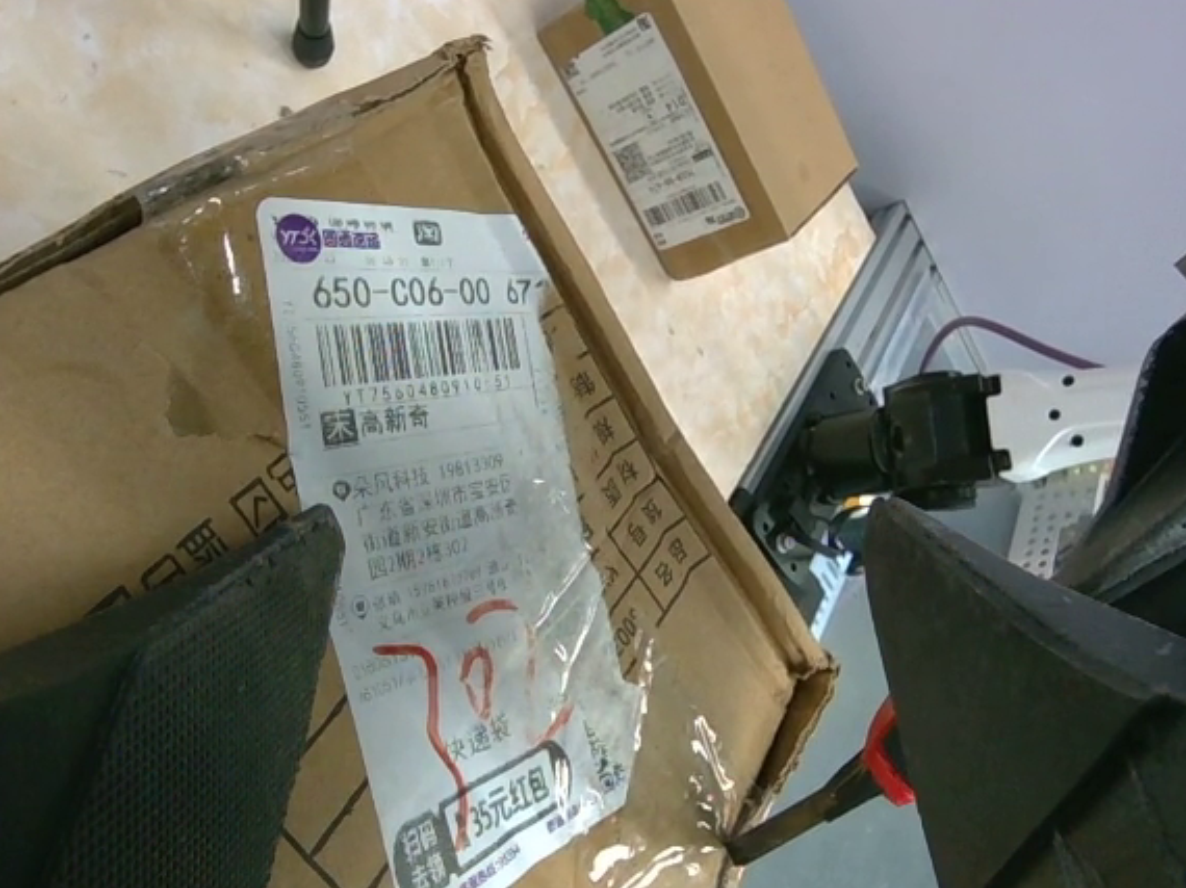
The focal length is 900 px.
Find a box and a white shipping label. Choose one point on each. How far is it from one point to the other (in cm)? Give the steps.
Box: pixel (677, 53), depth ≈ 50.0 cm
White shipping label: pixel (646, 123), depth ≈ 53.6 cm
Offset in the image plane ≈ 3.3 cm
Depth offset = 53.6 - 50.0 = 3.6 cm
Total distance = sqrt(offset in the image plane^2 + depth offset^2) = sqrt(3.3^2 + 3.6^2) = 4.9 cm
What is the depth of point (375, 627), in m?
0.151
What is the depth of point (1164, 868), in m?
0.070
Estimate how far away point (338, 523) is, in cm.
14.7
